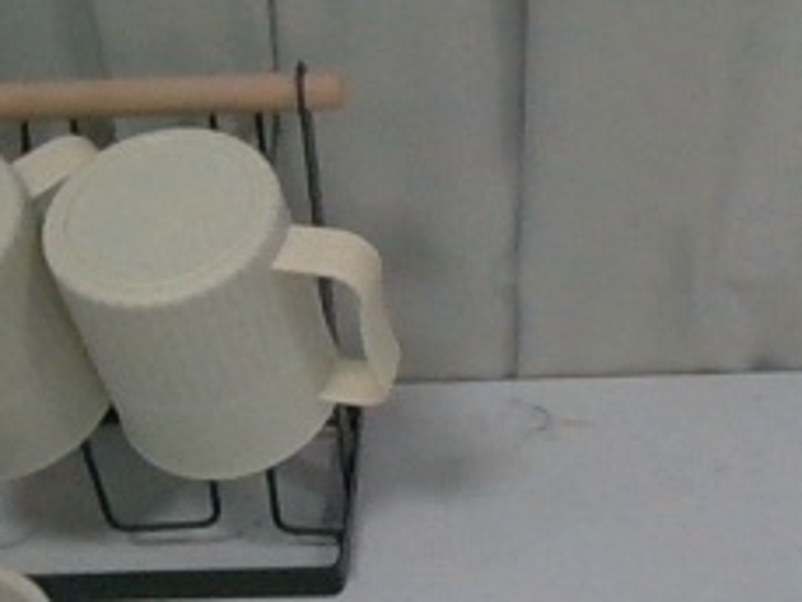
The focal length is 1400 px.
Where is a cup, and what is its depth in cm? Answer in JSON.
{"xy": [183, 264], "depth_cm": 41.4}
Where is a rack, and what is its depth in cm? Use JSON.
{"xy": [260, 537], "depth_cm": 53.0}
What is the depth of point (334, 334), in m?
0.48
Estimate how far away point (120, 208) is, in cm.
42.7
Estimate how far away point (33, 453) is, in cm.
46.8
